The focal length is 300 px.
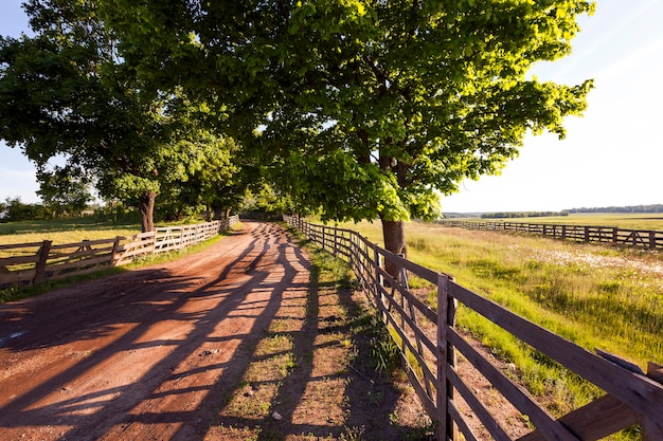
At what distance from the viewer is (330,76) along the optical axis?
780cm

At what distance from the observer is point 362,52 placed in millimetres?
7332

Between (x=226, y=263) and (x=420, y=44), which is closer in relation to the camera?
(x=420, y=44)

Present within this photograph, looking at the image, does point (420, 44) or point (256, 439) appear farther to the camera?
point (420, 44)

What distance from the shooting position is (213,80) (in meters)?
6.95

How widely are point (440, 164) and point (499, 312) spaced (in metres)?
6.70

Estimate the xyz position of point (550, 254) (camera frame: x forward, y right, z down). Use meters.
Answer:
(17.97, 12.93, 2.00)

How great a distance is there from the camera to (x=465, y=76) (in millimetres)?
6102

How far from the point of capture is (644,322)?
298 inches

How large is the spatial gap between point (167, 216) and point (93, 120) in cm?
4173

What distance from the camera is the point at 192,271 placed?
13.5 metres

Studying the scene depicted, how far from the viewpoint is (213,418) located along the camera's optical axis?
13.3ft

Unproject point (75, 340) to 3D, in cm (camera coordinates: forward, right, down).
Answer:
(633, -533, 249)

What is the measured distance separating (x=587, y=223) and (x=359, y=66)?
94909 mm

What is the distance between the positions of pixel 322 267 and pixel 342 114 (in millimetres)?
8946

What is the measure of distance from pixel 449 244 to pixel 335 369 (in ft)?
68.4

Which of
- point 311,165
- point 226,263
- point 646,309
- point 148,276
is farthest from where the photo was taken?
point 226,263

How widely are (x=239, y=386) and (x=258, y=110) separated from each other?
681cm

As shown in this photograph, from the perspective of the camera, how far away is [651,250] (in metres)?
20.0

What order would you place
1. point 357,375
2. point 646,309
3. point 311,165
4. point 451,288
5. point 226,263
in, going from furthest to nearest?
point 226,263
point 646,309
point 311,165
point 357,375
point 451,288

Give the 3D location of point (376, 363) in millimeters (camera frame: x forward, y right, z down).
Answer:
(5324, 789, 2505)

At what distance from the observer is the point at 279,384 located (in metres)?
4.86

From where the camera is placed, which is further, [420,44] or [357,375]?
[420,44]
